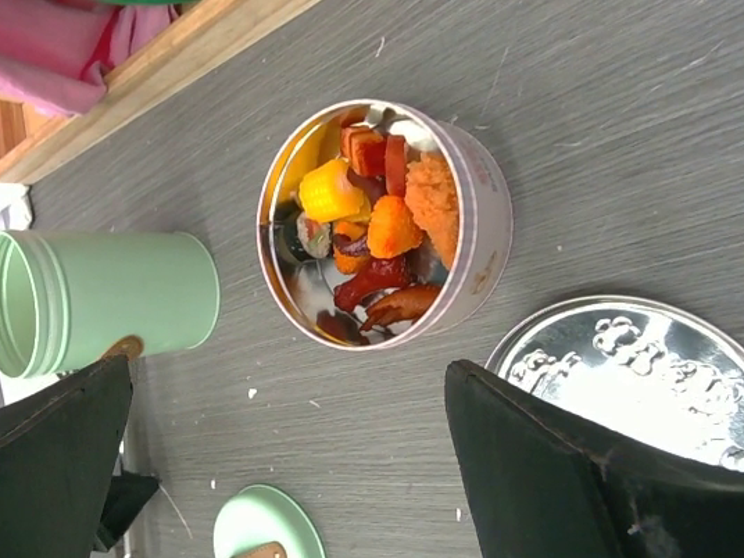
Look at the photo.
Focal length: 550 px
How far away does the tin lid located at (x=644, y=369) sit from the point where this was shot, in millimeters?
265 mm.
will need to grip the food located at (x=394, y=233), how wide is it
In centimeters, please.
2.7 cm.
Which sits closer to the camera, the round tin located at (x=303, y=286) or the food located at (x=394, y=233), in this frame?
The food.
